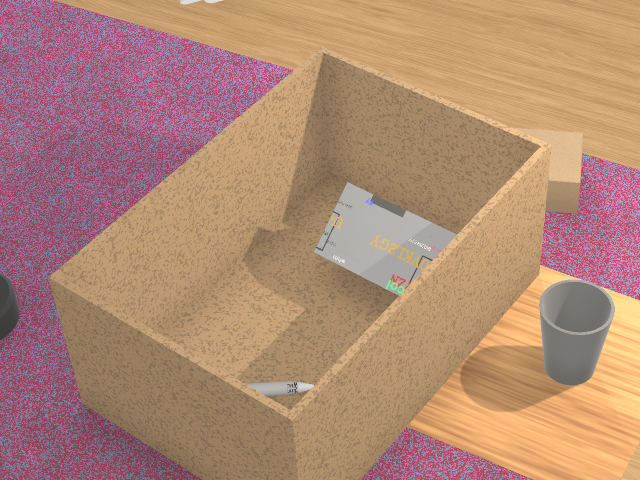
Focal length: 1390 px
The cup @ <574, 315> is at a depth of 1.28 m.
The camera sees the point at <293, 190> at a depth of 1.43 m.
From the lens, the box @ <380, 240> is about 1.31 m away.
